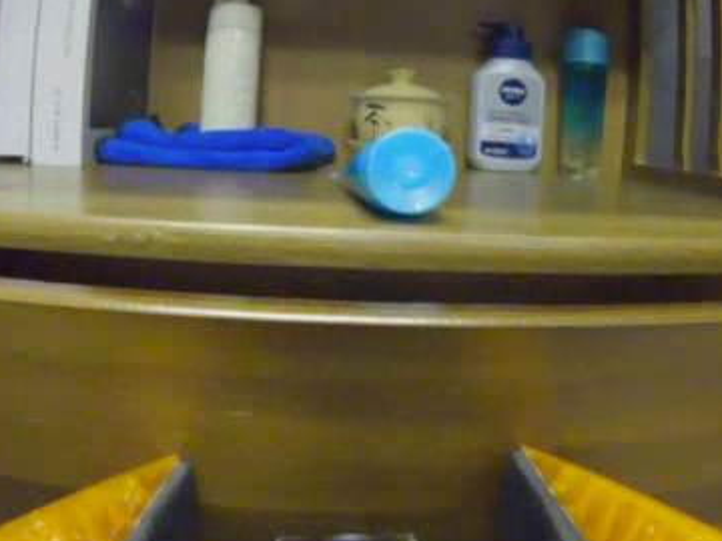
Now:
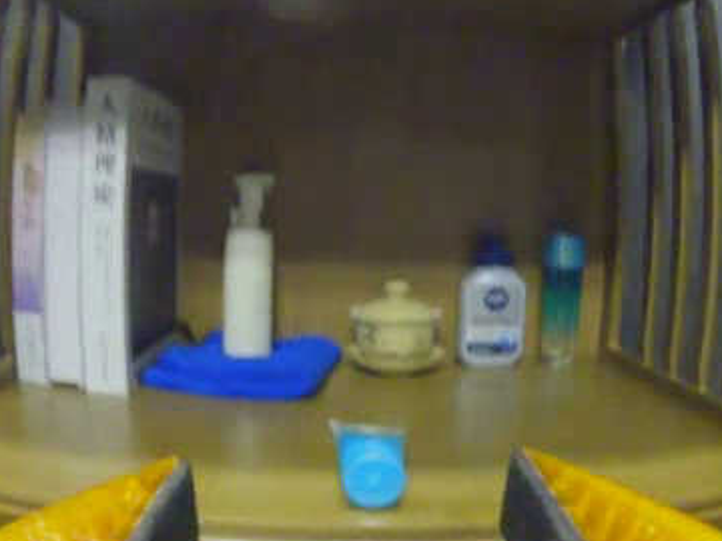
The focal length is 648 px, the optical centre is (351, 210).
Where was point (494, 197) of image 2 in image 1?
[505, 0]
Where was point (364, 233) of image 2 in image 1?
[359, 34]
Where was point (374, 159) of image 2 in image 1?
out of view
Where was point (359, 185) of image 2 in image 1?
out of view
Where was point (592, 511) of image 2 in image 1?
on the gripper
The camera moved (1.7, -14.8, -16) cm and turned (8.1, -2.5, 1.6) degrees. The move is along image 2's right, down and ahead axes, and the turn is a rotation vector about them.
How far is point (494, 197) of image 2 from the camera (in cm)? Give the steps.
Same point in image 1: (505, 0)
Lens distortion: too large to triangulate
Depth ~ 77.3 cm
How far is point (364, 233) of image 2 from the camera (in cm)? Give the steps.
Same point in image 1: (359, 34)
Lens distortion: too large to triangulate
Depth ~ 77.2 cm
